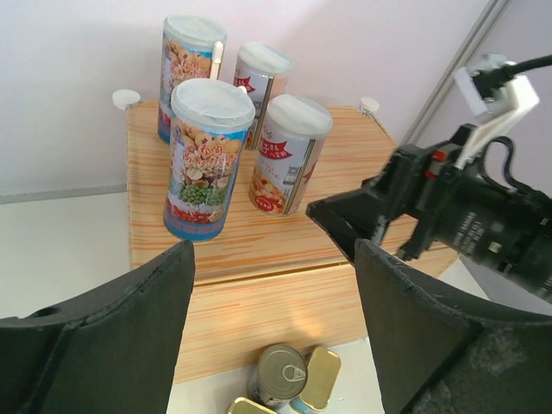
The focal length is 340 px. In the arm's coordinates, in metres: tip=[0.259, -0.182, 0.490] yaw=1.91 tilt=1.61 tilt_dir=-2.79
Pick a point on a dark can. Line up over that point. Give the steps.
Dark can: pixel (279, 379)
Going straight down, the gripper lands at: (228, 363)
Offset right in the image ≈ 0.092 m
Offset up in the image ≈ 0.050 m (as if seen from straight overhead; perspective puts the point's pixel below the landing spot)
Image right, in the arm's axes = (cos(yaw), sin(yaw)) = (cos(1.91), sin(1.91)) = (-0.333, 0.943)
Image up, in the arm's axes = (-sin(yaw), cos(yaw)) = (-0.943, -0.333)
Move = offset right * image right + offset up * image up = 0.092 * (-0.333, 0.943) + 0.050 * (-0.943, -0.333) = (-0.078, 0.070) m
Goal = tip + move = (0.259, -0.182) + (-0.078, 0.070) = (0.181, -0.112) m
Distance to move = sqrt((-0.078)^2 + 0.070^2) = 0.105 m
Lined up already (within 0.02 m)? 0.105 >= 0.02, so no
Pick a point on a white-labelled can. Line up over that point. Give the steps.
White-labelled can: pixel (263, 66)
Going straight down, the gripper lands at: (228, 363)
Offset right in the image ≈ -0.001 m
Offset up in the image ≈ 0.290 m
Image right, in the arm's axes = (cos(yaw), sin(yaw)) = (cos(1.91), sin(1.91)) = (-0.333, 0.943)
Image up, in the arm's axes = (-sin(yaw), cos(yaw)) = (-0.943, -0.333)
Move = offset right * image right + offset up * image up = -0.001 * (-0.333, 0.943) + 0.290 * (-0.943, -0.333) = (-0.273, -0.098) m
Goal = tip + move = (0.259, -0.182) + (-0.273, -0.098) = (-0.014, -0.280) m
Distance to move = sqrt((-0.273)^2 + (-0.098)^2) = 0.290 m
Lined up already (within 0.02 m)? 0.290 >= 0.02, so no
